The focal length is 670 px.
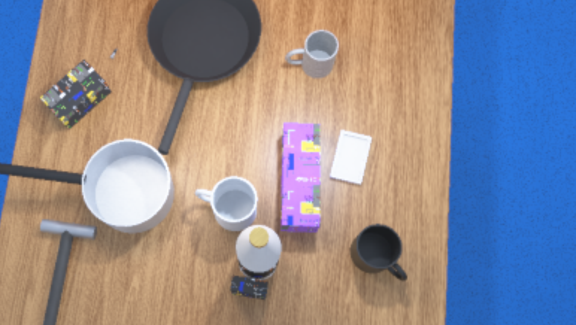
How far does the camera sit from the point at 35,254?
1.294 metres

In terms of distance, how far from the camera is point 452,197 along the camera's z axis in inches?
82.18

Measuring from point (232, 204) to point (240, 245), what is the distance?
23.1 centimetres

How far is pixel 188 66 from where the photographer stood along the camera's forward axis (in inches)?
55.58

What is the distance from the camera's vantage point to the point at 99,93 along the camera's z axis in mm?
1349

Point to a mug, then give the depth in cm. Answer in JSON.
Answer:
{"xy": [318, 48], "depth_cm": 142.6}

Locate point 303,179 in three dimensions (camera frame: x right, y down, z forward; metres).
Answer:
(0.027, 0.033, 1.291)

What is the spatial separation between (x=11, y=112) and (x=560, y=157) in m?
1.700

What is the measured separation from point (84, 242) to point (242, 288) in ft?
1.136

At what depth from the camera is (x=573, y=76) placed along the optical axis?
7.240 ft

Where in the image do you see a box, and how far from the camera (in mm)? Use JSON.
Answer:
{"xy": [300, 178], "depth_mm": 1292}

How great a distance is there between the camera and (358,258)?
1258mm

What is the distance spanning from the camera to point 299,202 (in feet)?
4.198

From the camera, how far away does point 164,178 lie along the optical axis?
4.413 feet

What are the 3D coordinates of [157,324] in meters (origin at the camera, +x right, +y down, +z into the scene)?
(-0.251, 0.313, 1.272)
